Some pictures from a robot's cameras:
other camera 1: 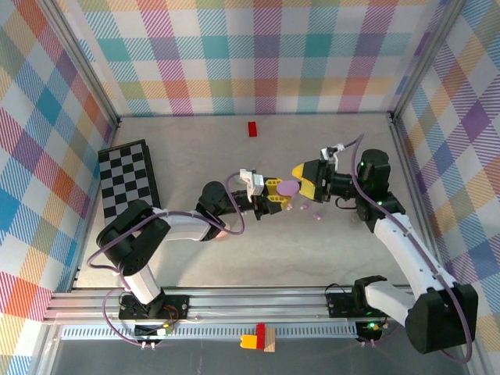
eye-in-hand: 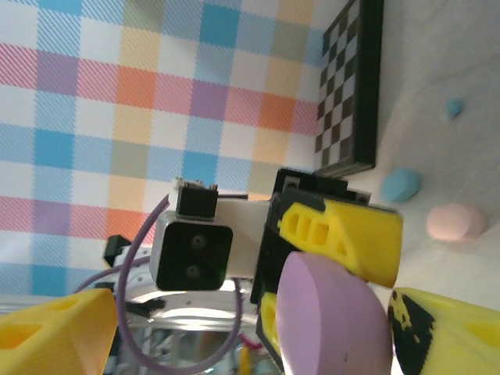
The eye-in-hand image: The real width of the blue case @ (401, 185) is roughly 5.7 centimeters.
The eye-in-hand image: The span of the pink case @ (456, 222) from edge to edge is 4.1 centimeters.
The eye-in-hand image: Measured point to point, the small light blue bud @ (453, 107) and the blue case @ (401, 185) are 11.6 centimeters apart.
